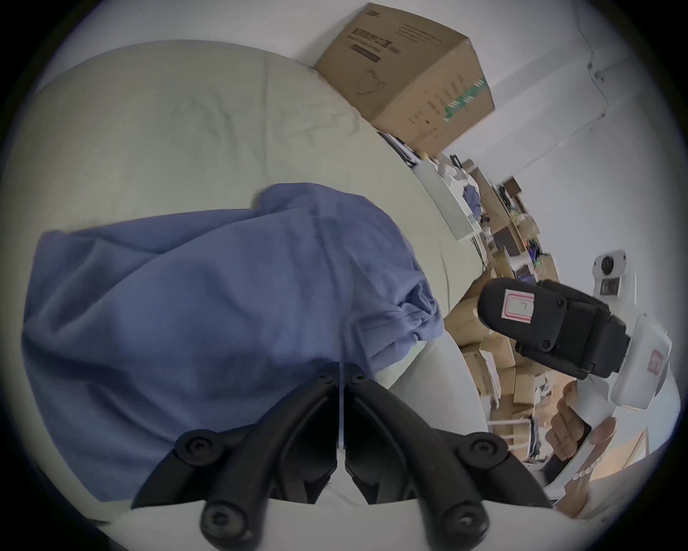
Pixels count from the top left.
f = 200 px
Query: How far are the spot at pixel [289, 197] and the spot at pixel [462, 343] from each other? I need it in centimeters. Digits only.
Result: 136.2
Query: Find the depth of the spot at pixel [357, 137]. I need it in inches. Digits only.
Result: 16.0
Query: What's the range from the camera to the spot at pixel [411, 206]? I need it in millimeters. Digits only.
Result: 410
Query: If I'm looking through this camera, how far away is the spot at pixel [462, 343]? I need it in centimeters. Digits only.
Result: 114.0
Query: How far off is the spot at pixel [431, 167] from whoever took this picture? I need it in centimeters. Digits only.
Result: 54.4
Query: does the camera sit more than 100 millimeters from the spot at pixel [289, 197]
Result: Yep
